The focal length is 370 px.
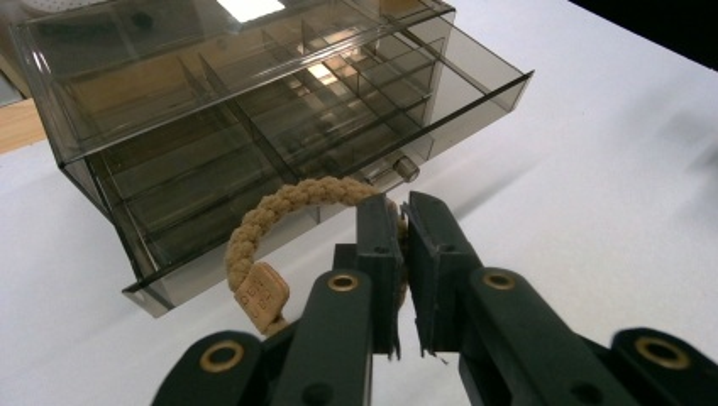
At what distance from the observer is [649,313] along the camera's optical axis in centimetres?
23.1

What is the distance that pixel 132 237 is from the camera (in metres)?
0.163

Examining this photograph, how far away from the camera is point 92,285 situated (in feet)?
0.747

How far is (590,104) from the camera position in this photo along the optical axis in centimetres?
35.1

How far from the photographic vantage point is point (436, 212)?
9.5 centimetres

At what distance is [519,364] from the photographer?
52 mm

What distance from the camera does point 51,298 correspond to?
22.2 cm

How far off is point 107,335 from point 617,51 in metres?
0.537

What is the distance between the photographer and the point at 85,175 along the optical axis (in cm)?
15.8

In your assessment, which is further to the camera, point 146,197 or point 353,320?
point 146,197

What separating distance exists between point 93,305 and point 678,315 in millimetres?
363

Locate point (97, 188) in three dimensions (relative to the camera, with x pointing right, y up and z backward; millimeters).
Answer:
(-111, 6, -155)

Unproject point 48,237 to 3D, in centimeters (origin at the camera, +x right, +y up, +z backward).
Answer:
(-21.0, -2.3, -24.6)

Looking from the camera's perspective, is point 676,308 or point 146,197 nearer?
point 146,197

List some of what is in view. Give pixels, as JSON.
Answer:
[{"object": "tan braided bracelet", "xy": [268, 210]}, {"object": "drawer", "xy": [356, 127]}]

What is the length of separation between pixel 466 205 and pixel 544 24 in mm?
306

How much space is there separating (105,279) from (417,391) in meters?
0.202

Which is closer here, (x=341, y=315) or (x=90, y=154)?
(x=341, y=315)
